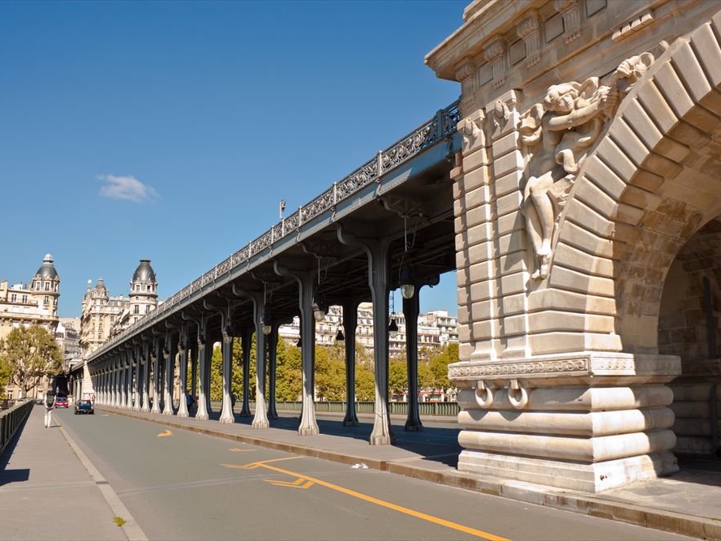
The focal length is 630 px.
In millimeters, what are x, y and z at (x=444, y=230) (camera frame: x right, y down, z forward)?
(2722, -1282, 20184)

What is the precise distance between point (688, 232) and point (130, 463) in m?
14.3

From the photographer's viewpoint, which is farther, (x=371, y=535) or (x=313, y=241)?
(x=313, y=241)

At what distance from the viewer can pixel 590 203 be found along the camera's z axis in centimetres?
1015

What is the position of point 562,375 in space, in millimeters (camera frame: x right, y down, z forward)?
(3235, 1676, 9996)

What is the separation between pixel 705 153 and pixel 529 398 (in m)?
4.83

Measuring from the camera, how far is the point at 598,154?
10.1m

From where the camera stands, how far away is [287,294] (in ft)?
106

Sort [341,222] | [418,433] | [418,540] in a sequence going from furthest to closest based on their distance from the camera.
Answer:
[418,433] → [341,222] → [418,540]

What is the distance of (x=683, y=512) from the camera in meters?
7.78

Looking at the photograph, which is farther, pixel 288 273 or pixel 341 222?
pixel 288 273

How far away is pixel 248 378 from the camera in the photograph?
43328 millimetres

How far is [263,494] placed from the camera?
11.1 meters

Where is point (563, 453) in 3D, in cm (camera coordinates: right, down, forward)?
(323, 292, 994)

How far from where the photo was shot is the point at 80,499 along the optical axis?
10.4 m

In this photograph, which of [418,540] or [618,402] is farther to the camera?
[618,402]

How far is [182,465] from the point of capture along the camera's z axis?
1584cm

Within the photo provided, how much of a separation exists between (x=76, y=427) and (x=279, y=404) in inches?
988

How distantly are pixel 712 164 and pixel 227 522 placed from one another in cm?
917

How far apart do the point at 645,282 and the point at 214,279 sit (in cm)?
2570

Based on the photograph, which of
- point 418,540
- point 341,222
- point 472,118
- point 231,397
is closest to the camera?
point 418,540

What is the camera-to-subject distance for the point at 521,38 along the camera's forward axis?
11889mm

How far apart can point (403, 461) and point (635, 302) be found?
6265 millimetres
